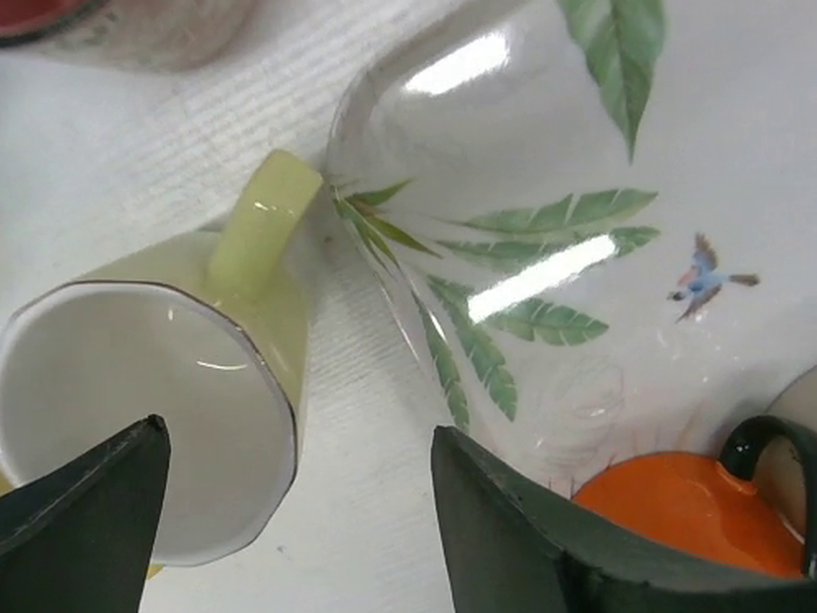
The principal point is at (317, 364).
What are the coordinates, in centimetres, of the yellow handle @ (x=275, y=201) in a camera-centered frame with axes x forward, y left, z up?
(15.7, 1.0, 3.9)

